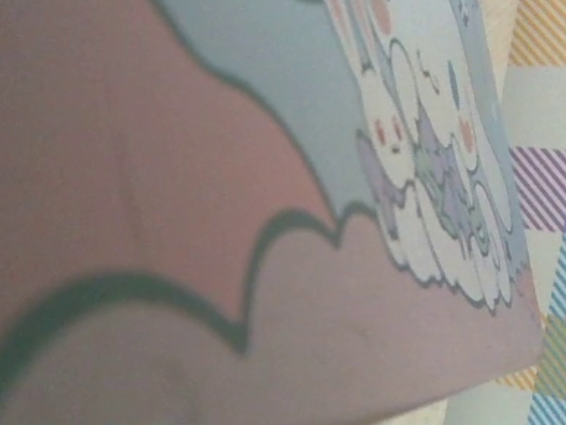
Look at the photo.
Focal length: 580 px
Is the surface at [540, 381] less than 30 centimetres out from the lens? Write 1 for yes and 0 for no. 0
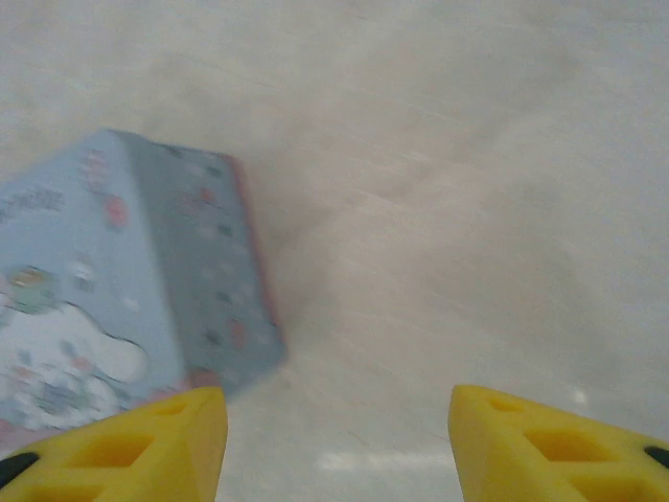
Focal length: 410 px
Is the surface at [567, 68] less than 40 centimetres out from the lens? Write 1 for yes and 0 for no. 1
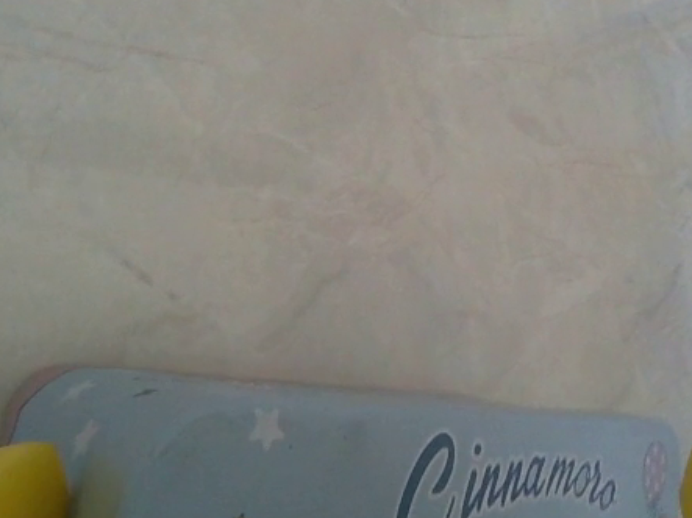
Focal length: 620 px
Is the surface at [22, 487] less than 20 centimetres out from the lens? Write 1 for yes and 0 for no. 1
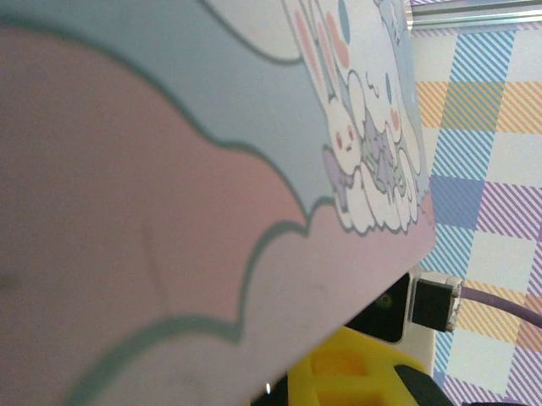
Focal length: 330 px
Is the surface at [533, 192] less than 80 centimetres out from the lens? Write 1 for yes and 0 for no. 1
